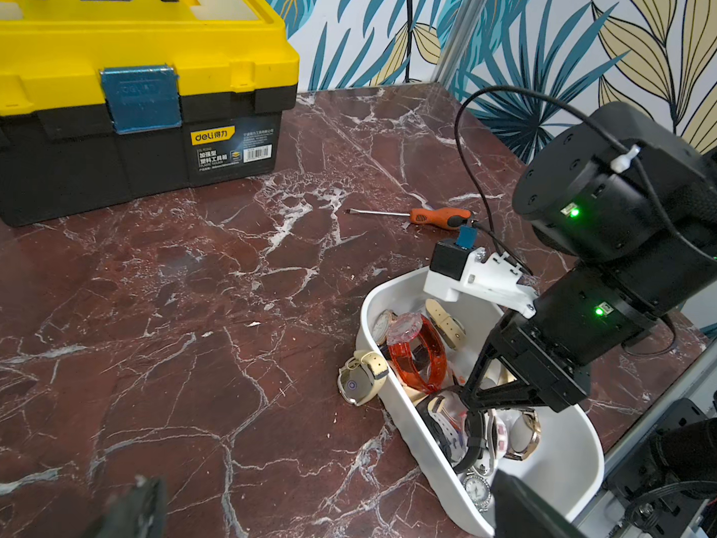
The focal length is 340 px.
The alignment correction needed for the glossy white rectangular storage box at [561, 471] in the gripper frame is 23.6cm to the right and 21.0cm down.
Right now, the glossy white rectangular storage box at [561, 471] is 35.7cm from the gripper tips.
